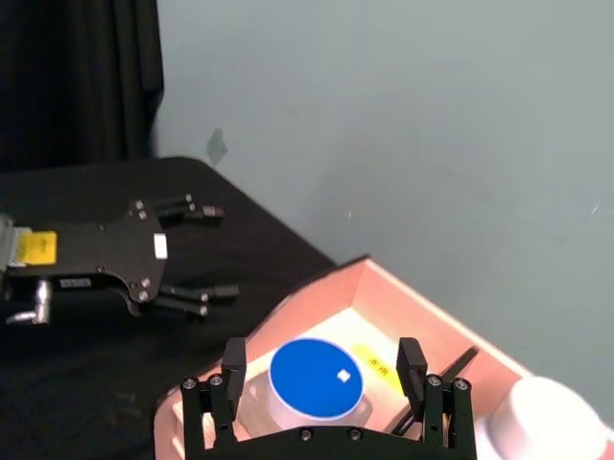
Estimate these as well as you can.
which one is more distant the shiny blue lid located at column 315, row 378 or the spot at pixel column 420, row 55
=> spot at pixel column 420, row 55
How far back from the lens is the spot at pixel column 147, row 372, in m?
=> 0.342
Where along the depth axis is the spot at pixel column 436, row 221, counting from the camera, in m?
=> 0.426
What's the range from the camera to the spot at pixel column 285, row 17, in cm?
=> 51.9
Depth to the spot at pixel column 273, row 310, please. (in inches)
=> 10.5
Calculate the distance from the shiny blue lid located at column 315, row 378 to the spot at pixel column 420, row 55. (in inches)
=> 13.6
